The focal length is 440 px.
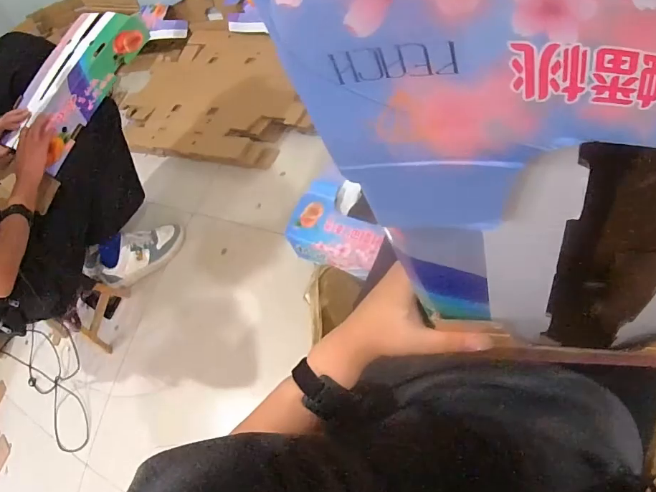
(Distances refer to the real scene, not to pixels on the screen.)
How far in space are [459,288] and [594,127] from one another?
0.170 meters

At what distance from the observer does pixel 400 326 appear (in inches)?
14.11

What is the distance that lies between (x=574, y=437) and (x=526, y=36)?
1.272 ft

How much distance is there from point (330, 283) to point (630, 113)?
450mm

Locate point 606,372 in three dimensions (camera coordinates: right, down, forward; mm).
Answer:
(297, 127, 387)

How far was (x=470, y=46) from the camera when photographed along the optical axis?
10.6 cm

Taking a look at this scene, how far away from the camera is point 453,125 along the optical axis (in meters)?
0.133

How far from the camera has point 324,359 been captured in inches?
15.27

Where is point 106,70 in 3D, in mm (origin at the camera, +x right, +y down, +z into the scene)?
(-516, -420, 868)

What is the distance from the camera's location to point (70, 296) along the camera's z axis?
2.961 feet

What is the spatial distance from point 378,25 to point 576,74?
0.055 meters

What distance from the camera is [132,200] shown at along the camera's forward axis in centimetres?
113.4

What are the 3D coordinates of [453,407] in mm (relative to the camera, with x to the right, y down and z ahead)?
(114, 146, 369)

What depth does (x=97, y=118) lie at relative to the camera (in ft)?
2.982

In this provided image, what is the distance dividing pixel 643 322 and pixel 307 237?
0.623 metres

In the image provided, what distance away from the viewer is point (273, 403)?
1.232ft

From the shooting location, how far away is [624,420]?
1.151ft
